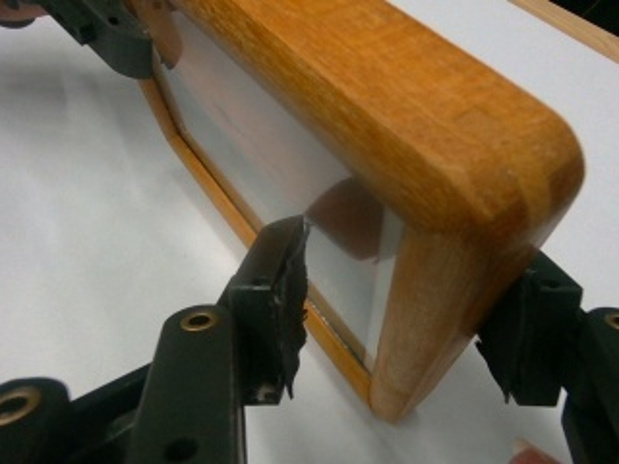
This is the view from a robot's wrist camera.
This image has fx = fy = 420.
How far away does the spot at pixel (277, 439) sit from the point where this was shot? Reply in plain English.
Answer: 14.3 cm, roughly.
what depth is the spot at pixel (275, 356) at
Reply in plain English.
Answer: Estimated at 7.7 cm.
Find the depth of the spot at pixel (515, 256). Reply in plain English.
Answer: 5.8 cm from the camera.
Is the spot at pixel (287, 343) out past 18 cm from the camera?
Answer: No
